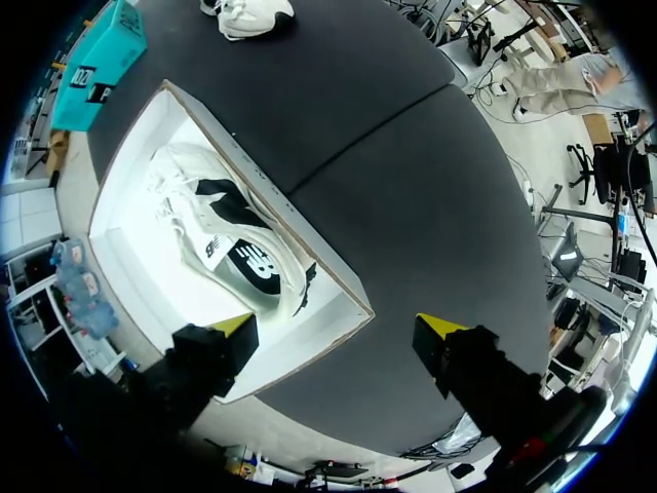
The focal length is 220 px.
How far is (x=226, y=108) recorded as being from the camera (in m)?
0.25

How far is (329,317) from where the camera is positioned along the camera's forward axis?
27.0cm

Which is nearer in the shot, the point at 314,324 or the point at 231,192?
the point at 231,192

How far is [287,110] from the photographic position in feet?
0.84

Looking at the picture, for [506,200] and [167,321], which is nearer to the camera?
[167,321]

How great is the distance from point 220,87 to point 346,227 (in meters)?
0.30

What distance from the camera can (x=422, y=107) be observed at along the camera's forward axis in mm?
261

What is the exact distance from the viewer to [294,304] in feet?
0.67

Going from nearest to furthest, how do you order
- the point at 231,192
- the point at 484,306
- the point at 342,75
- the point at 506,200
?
the point at 231,192, the point at 342,75, the point at 506,200, the point at 484,306

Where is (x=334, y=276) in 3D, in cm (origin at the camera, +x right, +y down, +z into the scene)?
(0.1, 3.3, 20.1)

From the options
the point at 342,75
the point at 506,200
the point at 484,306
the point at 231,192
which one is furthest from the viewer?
the point at 484,306

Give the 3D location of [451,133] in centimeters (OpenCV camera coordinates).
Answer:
(18.3, -16.9, 27.0)

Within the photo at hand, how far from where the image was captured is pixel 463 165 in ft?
0.92

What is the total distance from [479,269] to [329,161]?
30.9cm

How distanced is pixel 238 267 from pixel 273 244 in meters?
0.07

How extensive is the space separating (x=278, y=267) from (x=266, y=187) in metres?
0.09

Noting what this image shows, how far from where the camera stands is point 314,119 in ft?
0.86

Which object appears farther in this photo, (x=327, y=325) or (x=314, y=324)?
(x=314, y=324)

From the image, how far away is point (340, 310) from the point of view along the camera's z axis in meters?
0.26

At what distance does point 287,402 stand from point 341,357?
0.609ft

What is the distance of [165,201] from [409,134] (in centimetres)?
32.6

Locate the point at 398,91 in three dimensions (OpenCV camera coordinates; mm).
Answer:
(98, -223, 256)

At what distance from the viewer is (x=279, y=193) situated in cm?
26.0
